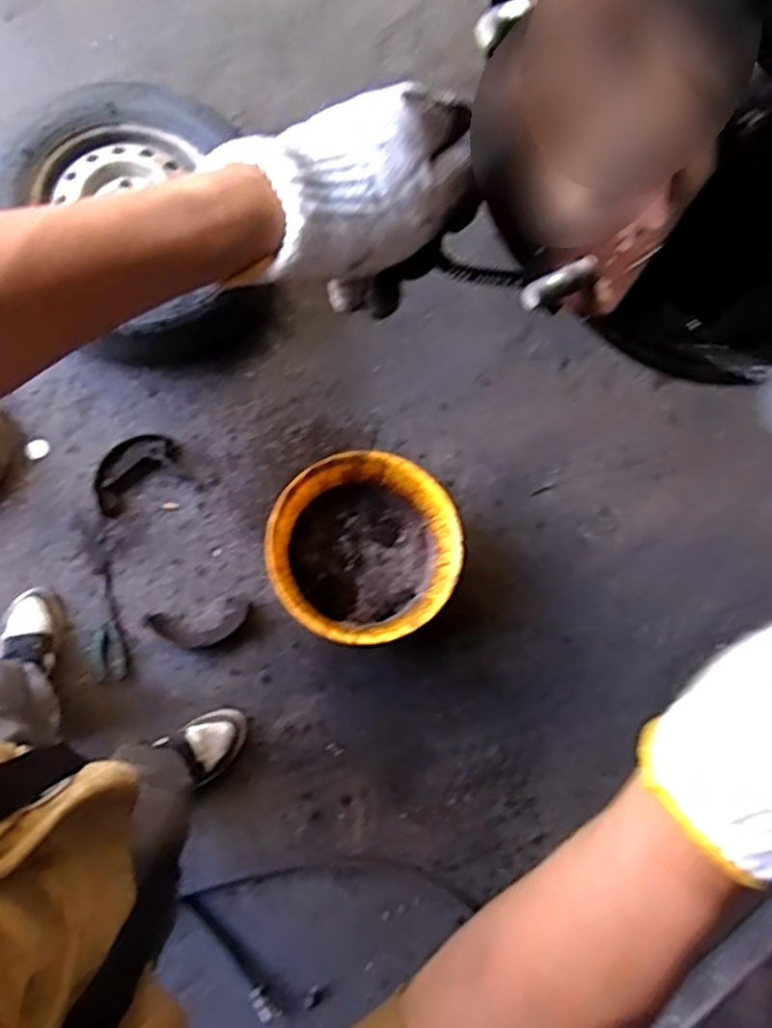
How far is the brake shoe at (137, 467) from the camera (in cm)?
137.6
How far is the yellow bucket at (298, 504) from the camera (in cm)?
135.7
